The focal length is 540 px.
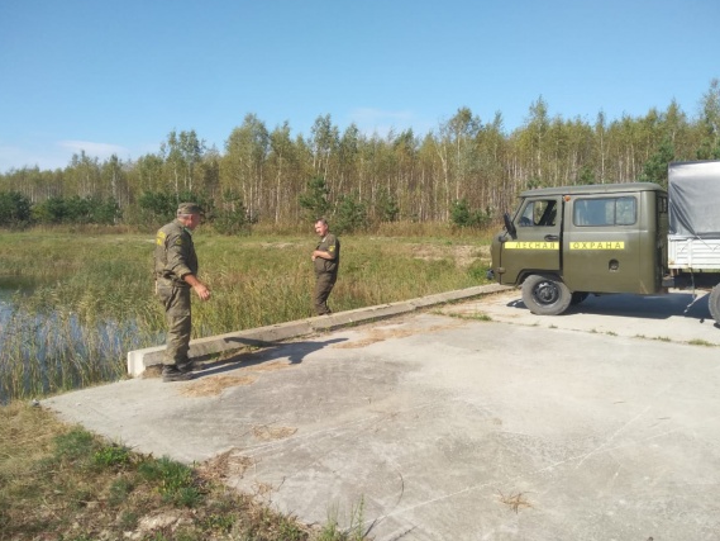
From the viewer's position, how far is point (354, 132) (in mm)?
50455

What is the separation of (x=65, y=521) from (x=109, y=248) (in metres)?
28.7

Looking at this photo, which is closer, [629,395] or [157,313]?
[629,395]

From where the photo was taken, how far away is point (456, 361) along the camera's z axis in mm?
6429

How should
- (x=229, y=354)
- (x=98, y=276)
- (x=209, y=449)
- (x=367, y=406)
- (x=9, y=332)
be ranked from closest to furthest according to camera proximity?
(x=209, y=449)
(x=367, y=406)
(x=229, y=354)
(x=9, y=332)
(x=98, y=276)

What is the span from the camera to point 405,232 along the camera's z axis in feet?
107

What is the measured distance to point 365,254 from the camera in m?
21.3

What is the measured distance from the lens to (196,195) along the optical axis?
136 feet

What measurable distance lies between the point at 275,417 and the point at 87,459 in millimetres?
1457

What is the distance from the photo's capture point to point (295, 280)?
38.6 feet

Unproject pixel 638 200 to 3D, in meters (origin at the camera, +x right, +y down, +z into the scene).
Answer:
(4.26, -1.07, 8.35)

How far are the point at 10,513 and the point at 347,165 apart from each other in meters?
47.7

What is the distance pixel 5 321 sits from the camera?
9.18 m

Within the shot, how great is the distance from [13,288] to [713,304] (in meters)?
21.6

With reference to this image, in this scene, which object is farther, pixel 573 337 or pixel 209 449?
pixel 573 337

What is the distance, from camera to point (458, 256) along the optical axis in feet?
68.5

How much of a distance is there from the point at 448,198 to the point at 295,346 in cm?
3549

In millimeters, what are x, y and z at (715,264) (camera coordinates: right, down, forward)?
(5074, -92, 7796)

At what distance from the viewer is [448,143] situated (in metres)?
44.6

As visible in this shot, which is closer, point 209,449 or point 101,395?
point 209,449

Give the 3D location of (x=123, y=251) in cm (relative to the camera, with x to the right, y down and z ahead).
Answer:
(-1199, -97, 2741)

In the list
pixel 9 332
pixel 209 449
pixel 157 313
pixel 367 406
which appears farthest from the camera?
pixel 157 313

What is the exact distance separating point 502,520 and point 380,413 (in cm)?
175
